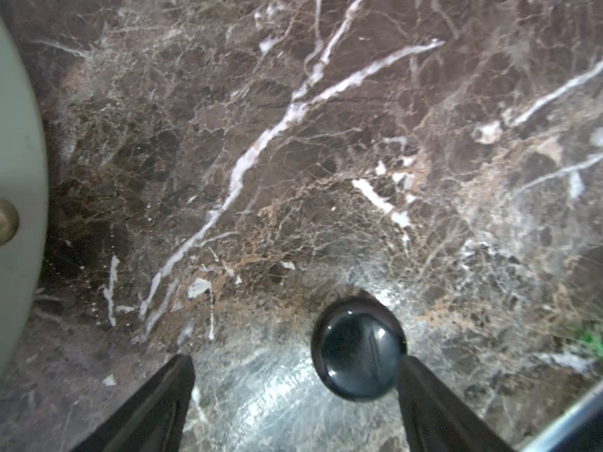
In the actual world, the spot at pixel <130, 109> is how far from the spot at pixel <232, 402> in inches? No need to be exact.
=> 7
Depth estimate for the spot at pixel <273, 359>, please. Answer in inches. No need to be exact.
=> 6
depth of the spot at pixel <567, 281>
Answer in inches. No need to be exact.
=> 6
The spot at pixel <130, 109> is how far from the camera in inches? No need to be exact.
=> 6
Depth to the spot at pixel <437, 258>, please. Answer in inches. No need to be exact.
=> 6
